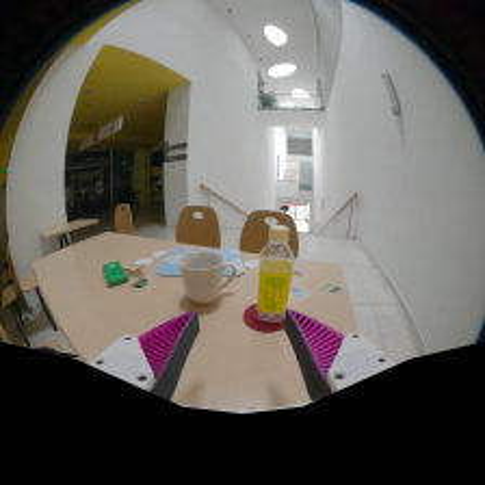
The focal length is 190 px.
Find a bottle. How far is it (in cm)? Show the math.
Location: (276, 258)
Edge pixels: (261, 273), (292, 274)
Size in pixels = sqrt((292 - 261)^2 + (274 - 273)^2) = 31 px
True size: about 4.9 cm
Depth = focal length * true size / size in pixels = 190 * 4.9 / 31 = 30.0 cm
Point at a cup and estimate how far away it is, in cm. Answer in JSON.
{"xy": [200, 271], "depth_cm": 33.6}
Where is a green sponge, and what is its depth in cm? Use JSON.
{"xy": [115, 276], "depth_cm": 43.4}
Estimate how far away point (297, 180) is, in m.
7.339
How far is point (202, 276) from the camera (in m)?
0.342
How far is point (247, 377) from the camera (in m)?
0.216
